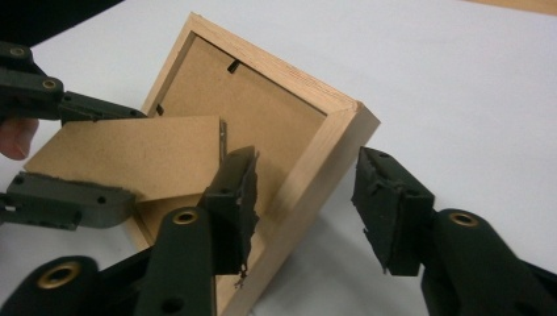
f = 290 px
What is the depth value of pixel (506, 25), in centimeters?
24.2 centimeters.
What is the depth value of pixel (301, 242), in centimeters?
15.9 centimeters.
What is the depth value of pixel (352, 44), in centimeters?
26.4 centimeters.
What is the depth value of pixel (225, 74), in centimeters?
14.2 centimeters.
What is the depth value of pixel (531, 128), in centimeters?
17.8 centimeters.
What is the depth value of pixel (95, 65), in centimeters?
32.6 centimeters.
